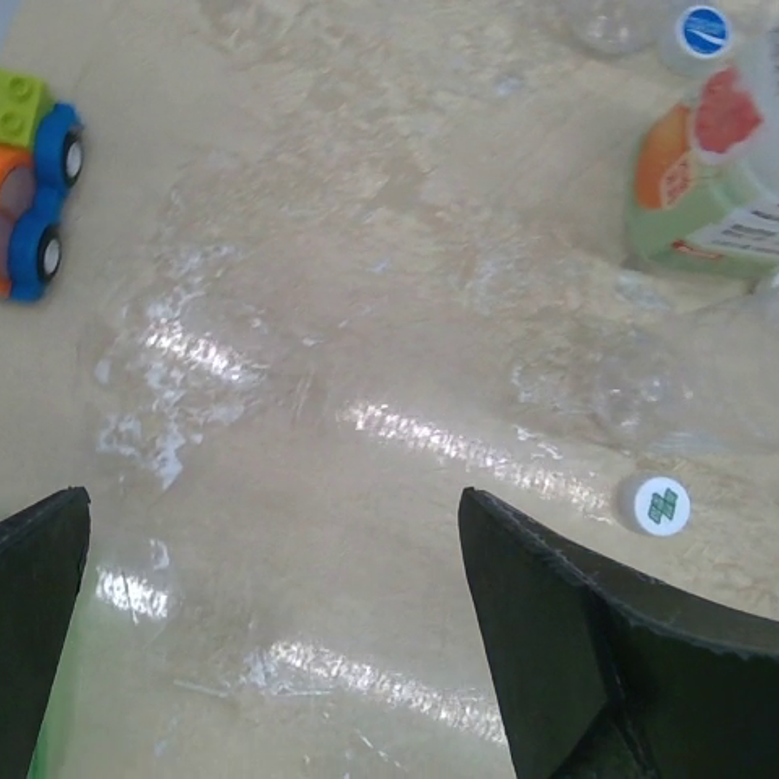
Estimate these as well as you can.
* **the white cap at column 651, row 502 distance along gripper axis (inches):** 3.2
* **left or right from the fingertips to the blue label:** right
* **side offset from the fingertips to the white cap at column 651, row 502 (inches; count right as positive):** +6.9
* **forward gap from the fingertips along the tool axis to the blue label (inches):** 10.8
